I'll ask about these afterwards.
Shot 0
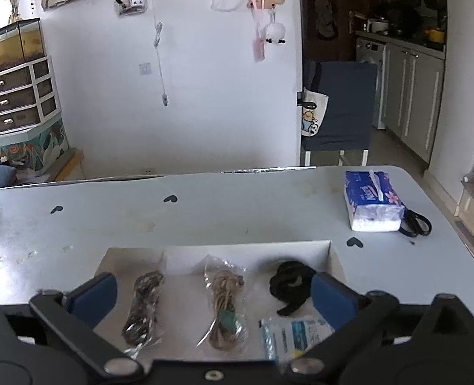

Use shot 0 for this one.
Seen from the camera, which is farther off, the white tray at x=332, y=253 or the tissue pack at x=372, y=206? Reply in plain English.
The tissue pack is the farther one.
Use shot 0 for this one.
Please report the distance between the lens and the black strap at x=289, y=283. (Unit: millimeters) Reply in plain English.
Its depth is about 393 mm.
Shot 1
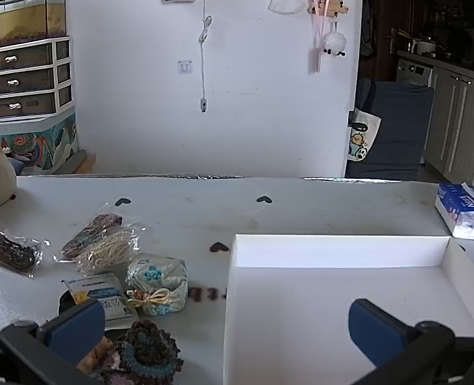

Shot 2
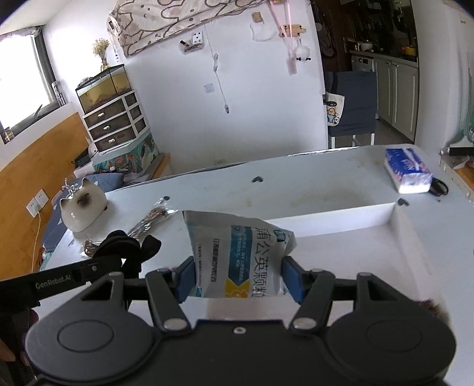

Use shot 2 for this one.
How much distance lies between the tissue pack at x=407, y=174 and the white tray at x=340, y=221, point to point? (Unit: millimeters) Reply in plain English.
I'd say 201 mm.
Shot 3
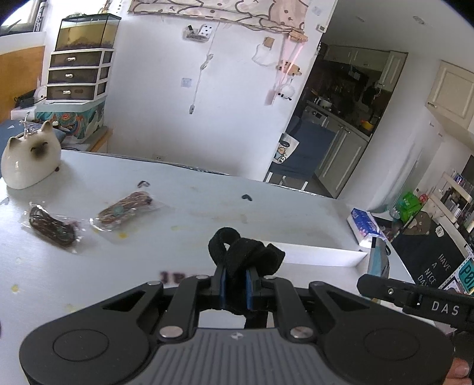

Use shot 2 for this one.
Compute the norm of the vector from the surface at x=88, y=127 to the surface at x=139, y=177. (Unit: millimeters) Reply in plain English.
About 507 mm apart.
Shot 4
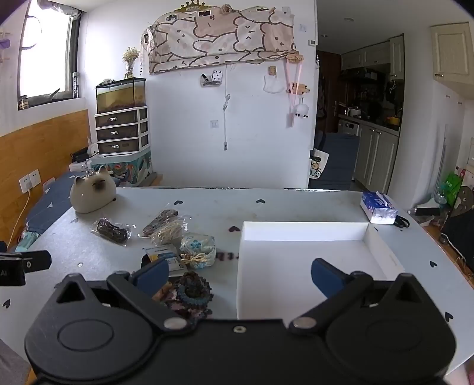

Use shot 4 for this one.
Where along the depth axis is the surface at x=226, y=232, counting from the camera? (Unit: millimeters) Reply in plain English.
547 mm or so.
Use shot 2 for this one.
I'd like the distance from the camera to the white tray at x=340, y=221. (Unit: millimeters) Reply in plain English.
358 mm or so.
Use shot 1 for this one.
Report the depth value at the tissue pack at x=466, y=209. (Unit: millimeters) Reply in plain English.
It's roughly 557 mm from the lens.
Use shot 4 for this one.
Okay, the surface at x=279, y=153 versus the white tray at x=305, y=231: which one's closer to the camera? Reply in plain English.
Going with the white tray at x=305, y=231.
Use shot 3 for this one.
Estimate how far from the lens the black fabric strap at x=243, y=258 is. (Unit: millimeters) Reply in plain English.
129 mm, roughly.
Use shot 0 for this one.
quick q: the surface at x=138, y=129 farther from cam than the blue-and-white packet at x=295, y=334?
yes
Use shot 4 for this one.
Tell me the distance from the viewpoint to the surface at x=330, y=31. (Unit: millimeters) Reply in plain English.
It's 1839 mm away.
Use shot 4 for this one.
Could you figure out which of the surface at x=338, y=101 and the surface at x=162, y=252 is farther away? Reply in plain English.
It's the surface at x=338, y=101.
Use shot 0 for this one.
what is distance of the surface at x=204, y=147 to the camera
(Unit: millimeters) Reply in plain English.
It's roughly 1522 mm from the lens.
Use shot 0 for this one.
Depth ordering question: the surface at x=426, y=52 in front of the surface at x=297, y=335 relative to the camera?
no
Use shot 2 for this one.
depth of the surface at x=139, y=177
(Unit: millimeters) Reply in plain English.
Close to 1229 mm.
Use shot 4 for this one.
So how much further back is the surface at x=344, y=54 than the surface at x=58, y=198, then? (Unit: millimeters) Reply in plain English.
1740 mm behind.
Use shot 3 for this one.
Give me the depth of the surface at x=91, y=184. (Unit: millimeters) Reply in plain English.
I'd say 419 mm.
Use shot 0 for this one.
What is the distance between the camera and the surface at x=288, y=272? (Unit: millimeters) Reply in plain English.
I'd estimate 398 mm.
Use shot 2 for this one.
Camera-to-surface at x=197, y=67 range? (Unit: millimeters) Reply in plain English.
1100 mm from the camera.
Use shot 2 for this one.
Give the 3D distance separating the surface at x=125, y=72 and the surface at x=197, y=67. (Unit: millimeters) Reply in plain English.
Close to 479 mm.
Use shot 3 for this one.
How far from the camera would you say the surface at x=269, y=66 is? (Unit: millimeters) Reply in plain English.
I'd say 1059 mm.
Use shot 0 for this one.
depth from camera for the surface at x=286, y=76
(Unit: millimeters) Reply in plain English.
It's about 1348 mm away.
